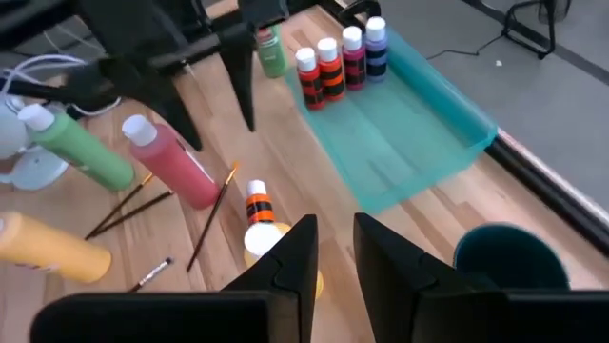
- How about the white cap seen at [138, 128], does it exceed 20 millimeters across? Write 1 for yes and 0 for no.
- 1
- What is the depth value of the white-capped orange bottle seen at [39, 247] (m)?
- 0.332 meters
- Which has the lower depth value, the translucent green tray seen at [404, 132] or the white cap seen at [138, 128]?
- the white cap
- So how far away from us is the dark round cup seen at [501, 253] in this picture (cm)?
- 28.8 centimeters
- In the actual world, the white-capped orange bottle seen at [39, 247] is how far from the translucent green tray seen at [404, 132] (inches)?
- 18.6 inches
